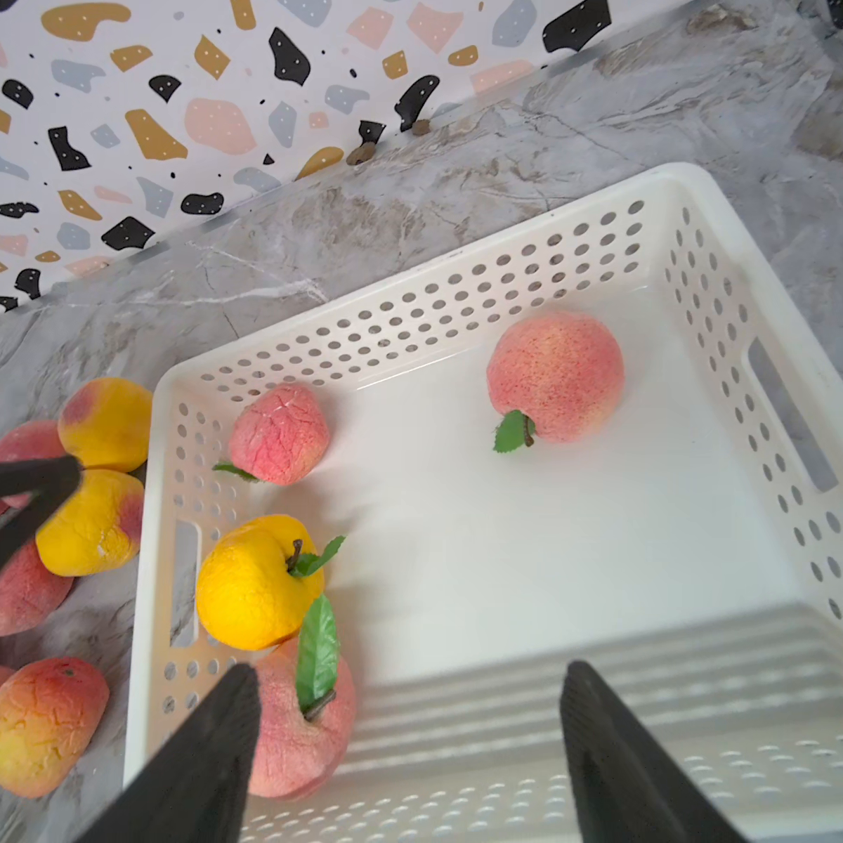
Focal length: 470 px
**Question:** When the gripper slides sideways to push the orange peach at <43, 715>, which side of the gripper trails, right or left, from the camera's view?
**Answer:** Right.

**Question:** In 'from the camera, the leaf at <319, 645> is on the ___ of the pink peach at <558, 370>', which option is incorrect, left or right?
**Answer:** Right.

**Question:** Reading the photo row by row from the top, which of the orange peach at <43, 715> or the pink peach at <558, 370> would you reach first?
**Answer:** The pink peach.

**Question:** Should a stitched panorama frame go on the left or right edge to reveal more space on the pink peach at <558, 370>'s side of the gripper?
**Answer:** Right.

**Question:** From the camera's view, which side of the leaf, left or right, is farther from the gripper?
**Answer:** Left.

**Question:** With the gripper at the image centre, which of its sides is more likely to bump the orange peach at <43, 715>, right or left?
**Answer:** Left.

